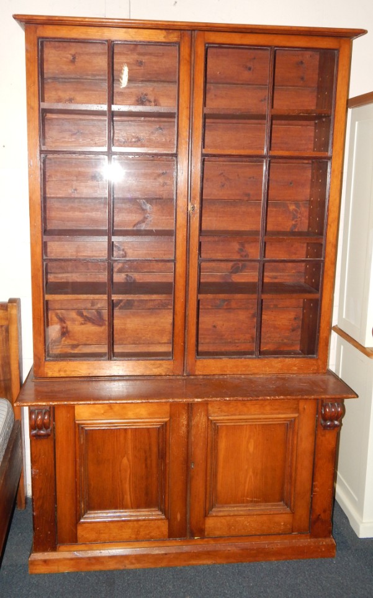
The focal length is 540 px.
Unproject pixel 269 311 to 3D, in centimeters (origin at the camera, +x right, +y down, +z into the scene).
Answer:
(39, 6, 256)

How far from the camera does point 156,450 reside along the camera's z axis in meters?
2.20

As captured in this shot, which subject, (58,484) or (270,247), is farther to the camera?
(270,247)

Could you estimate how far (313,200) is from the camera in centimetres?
241

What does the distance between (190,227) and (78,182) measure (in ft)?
1.90

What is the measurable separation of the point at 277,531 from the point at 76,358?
44.4 inches

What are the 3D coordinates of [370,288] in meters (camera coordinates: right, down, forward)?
(0.79, -0.05, 2.32)

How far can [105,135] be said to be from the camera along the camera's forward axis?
2.33m

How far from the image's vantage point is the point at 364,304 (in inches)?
92.9

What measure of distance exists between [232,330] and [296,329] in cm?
31

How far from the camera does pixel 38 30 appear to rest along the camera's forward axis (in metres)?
1.98

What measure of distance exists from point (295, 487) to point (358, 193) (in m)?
1.32

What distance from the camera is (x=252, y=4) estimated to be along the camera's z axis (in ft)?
7.71

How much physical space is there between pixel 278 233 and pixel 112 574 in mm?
1601

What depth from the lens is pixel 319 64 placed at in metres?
2.31

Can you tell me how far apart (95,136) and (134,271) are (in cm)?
61

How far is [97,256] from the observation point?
8.15 feet

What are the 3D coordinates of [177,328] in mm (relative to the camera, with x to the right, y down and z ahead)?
(-36, 123, 2234)

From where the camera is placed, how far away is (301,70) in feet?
7.75
